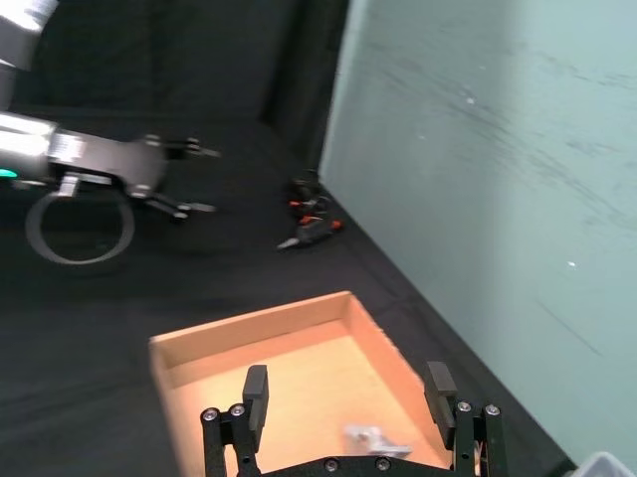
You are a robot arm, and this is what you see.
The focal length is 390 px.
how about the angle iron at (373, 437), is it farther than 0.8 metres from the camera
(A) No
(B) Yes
(A) No
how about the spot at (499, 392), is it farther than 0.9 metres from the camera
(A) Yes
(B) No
(B) No
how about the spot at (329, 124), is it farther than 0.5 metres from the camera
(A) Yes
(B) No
(A) Yes
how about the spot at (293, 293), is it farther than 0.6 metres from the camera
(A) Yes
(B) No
(B) No
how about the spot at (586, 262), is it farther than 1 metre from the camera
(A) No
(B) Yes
(A) No
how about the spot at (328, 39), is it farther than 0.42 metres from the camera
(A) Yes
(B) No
(A) Yes
